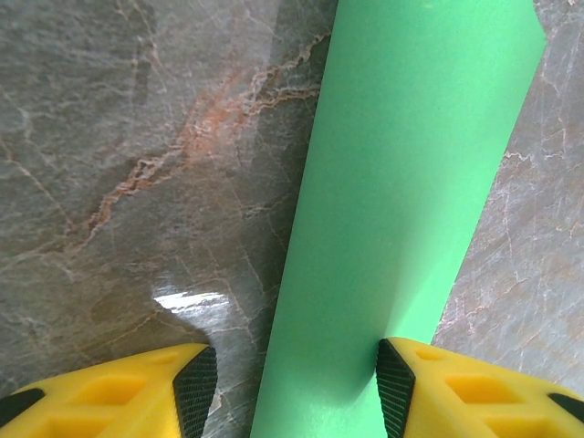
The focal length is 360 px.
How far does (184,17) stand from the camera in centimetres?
6.2

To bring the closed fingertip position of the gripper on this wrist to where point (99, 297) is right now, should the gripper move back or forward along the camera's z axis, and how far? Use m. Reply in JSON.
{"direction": "back", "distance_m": 0.022}

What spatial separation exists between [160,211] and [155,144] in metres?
0.013

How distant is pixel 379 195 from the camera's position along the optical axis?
0.078 meters

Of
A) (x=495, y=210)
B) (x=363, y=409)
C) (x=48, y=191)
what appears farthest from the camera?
(x=495, y=210)

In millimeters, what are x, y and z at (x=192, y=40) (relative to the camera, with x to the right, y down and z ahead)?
(-17, -32, 64)

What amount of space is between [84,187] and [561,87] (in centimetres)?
15.5

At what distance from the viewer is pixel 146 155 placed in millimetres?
67

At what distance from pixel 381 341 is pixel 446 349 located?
86mm

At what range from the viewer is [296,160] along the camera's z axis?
84 mm

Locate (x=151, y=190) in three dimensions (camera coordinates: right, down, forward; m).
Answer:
(-0.027, -0.006, 0.069)

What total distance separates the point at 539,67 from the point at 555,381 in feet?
0.838

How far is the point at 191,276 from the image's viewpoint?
81 mm

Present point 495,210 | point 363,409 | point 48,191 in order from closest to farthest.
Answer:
point 48,191 → point 363,409 → point 495,210

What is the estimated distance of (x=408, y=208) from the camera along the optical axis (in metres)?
0.081

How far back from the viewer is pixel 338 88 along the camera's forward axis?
74mm

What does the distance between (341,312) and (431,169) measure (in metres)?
0.039

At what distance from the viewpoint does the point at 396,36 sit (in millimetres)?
68

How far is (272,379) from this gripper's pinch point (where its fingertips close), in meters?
0.012

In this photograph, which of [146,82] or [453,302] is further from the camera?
[453,302]

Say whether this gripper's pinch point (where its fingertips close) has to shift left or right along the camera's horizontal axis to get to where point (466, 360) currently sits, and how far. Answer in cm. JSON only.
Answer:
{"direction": "right", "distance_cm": 3.6}

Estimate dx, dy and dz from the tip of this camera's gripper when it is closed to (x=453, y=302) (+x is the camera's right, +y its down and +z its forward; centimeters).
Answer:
(6.6, -0.1, 5.1)

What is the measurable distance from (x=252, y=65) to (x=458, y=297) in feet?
0.406

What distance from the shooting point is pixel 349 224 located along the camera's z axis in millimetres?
80

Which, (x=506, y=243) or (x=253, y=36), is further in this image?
(x=506, y=243)

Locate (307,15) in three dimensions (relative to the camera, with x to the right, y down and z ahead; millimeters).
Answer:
(4, -41, 72)
